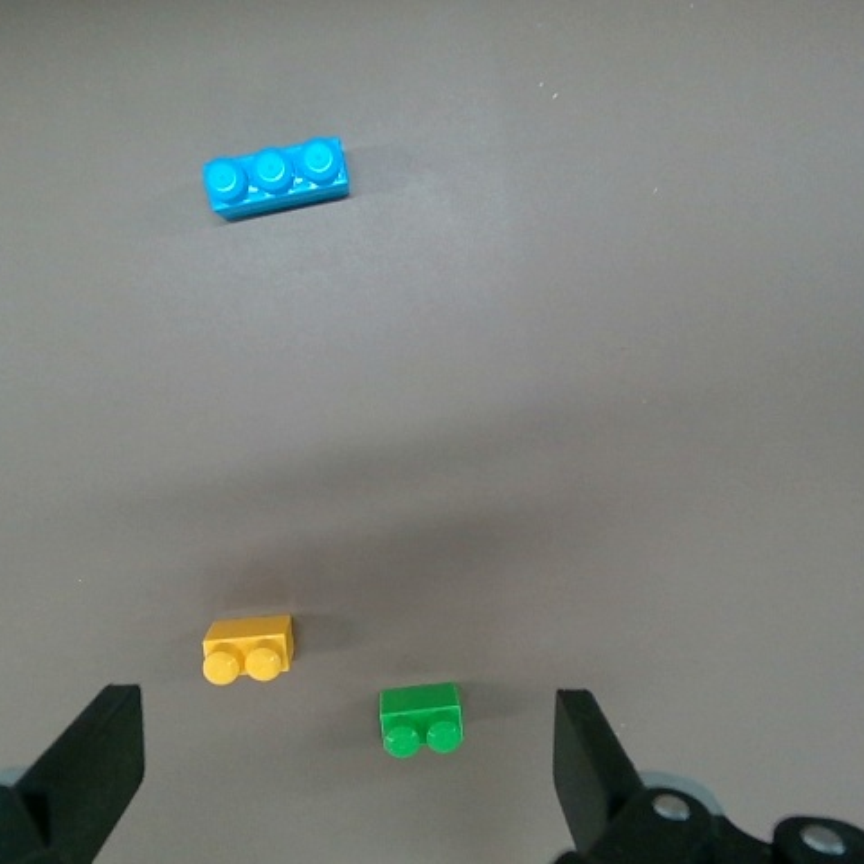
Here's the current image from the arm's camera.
image from the wrist: is it up or down to get on the green brick
down
How big is the gap between the gripper tips and the yellow block in inches? Leave out the unit.
15.1
How far forward until the jaws are level with the green brick in inches? Leave out the unit.
14.3
Tell me which way, left or right, the TCP should go for the green brick.
right
